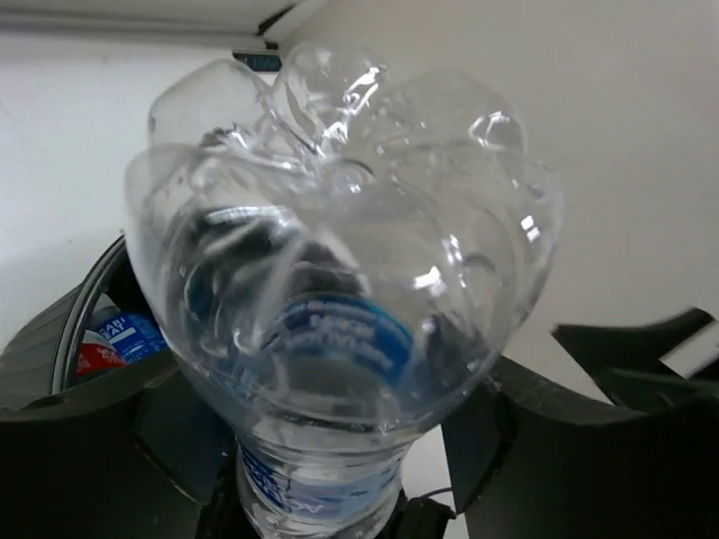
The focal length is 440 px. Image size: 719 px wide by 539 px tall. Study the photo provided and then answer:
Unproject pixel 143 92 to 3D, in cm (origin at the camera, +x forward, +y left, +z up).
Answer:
(54.1, 25.7, 22.4)

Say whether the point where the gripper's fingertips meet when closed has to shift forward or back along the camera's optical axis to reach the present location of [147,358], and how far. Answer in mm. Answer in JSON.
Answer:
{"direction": "back", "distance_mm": 49}

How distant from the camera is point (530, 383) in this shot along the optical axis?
8.6cm

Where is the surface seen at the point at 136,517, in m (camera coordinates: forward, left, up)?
(0.079, 0.039, -0.044)

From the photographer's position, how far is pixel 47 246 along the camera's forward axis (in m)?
0.430

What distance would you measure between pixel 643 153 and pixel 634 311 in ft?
0.760

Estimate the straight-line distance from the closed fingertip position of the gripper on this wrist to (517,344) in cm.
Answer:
69.7

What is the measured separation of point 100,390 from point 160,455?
0.056 ft

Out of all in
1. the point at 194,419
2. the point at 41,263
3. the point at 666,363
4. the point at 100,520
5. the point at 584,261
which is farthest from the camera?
the point at 584,261

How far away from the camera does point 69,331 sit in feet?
0.658

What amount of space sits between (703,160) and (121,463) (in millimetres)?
687

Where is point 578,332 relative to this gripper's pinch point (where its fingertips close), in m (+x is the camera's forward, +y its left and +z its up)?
(0.206, -0.189, -0.031)

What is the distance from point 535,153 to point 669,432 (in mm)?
680

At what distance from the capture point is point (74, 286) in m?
0.441

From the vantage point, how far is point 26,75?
0.443 metres

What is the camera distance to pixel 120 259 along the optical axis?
0.752ft

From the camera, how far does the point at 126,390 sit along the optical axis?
0.081 meters

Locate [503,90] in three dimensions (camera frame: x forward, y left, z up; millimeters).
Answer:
(638, -222, 267)

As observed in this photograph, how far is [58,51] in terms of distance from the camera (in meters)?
0.472

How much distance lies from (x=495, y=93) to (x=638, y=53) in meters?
0.174

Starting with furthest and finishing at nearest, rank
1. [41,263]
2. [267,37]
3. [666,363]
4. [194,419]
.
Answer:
[267,37] > [41,263] > [666,363] > [194,419]

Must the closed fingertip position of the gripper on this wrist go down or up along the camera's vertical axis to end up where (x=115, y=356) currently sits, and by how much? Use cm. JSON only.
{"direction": "down", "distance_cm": 5.3}

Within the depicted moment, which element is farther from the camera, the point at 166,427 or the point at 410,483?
the point at 410,483

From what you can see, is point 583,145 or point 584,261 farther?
point 584,261

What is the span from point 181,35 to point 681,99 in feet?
2.138

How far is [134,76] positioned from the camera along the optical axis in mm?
536

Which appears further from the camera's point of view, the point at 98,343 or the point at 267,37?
the point at 267,37
